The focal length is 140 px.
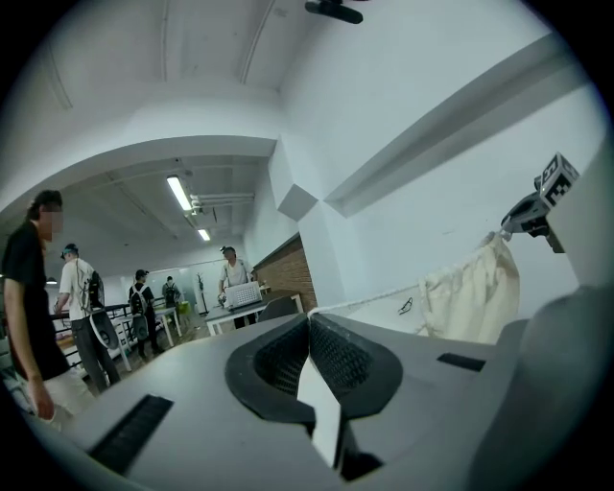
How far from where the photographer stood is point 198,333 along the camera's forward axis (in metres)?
3.041

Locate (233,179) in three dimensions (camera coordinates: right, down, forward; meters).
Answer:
(-1.537, -1.326, 2.760)

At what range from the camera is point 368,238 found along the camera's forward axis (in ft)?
2.990

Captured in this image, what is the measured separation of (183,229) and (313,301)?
5513 mm

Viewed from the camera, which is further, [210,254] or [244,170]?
[210,254]

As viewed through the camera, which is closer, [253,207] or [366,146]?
[366,146]

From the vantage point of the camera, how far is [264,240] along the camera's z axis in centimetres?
285.7

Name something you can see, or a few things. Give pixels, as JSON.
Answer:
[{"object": "bag", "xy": [470, 293]}]

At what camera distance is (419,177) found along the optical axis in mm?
567

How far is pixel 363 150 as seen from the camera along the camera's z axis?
2.076 ft

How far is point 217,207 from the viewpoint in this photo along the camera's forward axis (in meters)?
3.647

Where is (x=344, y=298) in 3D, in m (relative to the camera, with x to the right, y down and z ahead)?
(0.260, 0.380, 0.914)

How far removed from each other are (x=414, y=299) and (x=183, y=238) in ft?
21.892

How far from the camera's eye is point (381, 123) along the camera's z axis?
508 mm

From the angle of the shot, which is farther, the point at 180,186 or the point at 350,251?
the point at 180,186

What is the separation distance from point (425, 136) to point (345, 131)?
425mm

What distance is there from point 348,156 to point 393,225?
18.28 inches

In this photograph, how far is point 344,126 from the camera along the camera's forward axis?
692mm
